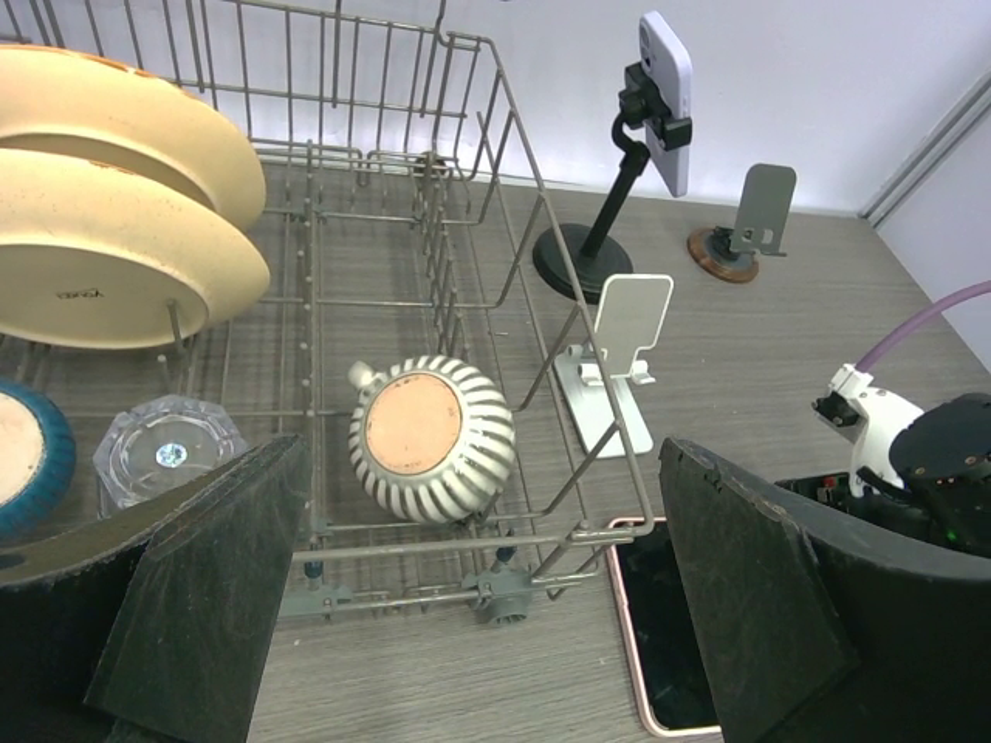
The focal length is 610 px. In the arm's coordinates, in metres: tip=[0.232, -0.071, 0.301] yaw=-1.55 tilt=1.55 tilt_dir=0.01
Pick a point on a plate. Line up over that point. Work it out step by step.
Plate: at (104, 246)
Where the gripper would land: (370, 693)
Offset right in the image ≈ -0.166 m
Offset up in the image ≈ 0.158 m
Image right, in the arm's axes = (cos(yaw), sin(yaw)) = (cos(-1.55), sin(-1.55)) = (0.021, -1.000)
Image up, in the arm's axes = (-sin(yaw), cos(yaw)) = (1.000, 0.021)
Move = offset right × image right + offset up × image up = -0.166 × (0.021, -1.000) + 0.158 × (1.000, 0.021) = (0.155, 0.169) m
Goal = tip + move = (0.232, -0.071) + (0.155, 0.169) = (0.387, 0.098) m
Length of the move = √(0.155² + 0.169²) = 0.229 m
Lined up before moving (within 0.02 m)? 0.229 ≥ 0.02, so no
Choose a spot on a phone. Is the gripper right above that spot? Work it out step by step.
Phone: at (672, 692)
Where the gripper would land: (370, 693)
Offset right in the image ≈ 0.200 m
Offset up in the image ≈ 0.006 m
Image right, in the arm's axes = (cos(yaw), sin(yaw)) = (cos(-1.55), sin(-1.55)) = (0.021, -1.000)
Image up, in the arm's axes = (-sin(yaw), cos(yaw)) = (1.000, 0.021)
Move = offset right × image right + offset up × image up = 0.200 × (0.021, -1.000) + 0.006 × (1.000, 0.021) = (0.010, -0.200) m
Goal = tip + move = (0.232, -0.071) + (0.010, -0.200) = (0.242, -0.271) m
Length of the move = √(0.010² + (-0.200)²) = 0.200 m
Lined up (within 0.02 m)? 0.200 ≥ 0.02, so no
